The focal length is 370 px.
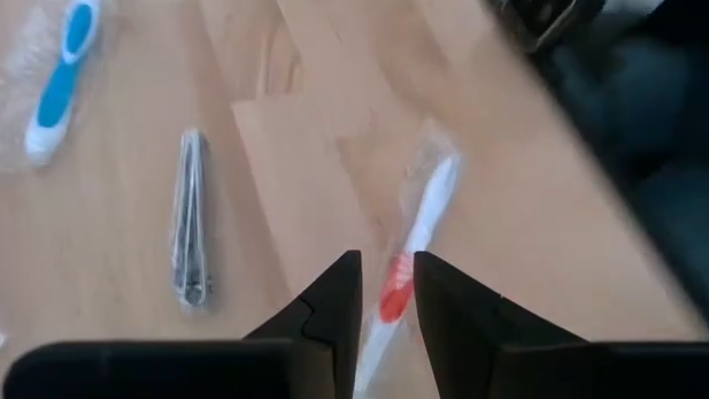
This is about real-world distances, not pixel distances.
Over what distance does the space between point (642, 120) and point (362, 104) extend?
17.7 centimetres

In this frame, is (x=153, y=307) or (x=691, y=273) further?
(x=691, y=273)

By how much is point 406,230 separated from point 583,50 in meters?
0.161

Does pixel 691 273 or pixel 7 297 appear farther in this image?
pixel 691 273

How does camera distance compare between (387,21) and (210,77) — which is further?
(387,21)

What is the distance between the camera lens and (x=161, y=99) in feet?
0.621

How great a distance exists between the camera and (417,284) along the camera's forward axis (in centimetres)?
9.8

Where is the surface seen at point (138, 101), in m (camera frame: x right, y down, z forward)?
(-0.108, -0.049, 0.186)

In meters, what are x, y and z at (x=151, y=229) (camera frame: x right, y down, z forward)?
(-0.089, 0.013, 0.162)

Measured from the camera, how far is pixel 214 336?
0.149 meters

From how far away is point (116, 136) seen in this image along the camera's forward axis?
17.6 cm

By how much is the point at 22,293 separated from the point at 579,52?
0.306 metres

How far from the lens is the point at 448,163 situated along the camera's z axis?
20.0cm

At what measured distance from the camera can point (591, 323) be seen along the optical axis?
183mm

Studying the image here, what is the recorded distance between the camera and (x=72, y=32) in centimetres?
18.1

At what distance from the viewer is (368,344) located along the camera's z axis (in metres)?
0.153

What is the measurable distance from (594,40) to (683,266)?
141 millimetres
